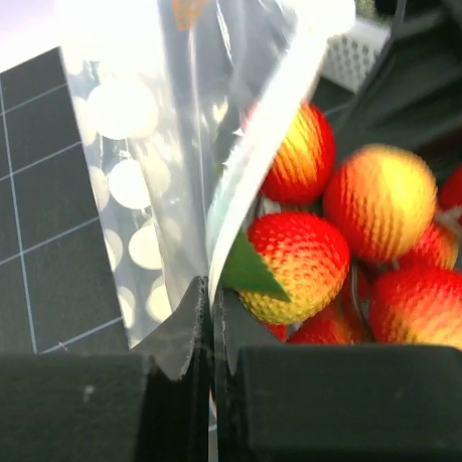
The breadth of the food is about 0.034 m.
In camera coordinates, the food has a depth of 0.121 m.
